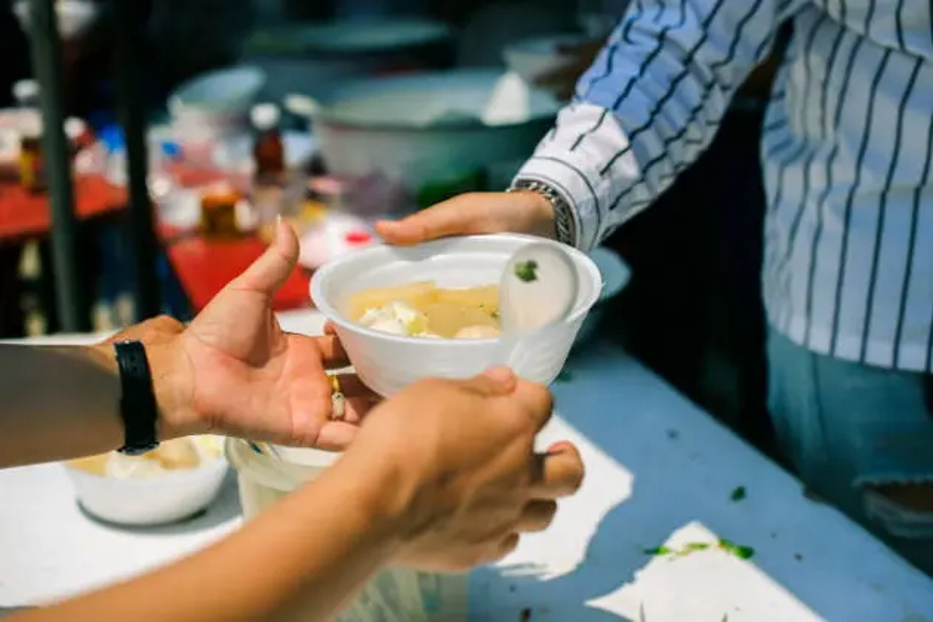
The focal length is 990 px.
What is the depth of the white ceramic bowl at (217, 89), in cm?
351.0
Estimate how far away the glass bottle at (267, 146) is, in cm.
286.7
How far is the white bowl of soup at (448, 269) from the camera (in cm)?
108.5
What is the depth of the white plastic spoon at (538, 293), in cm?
100.9
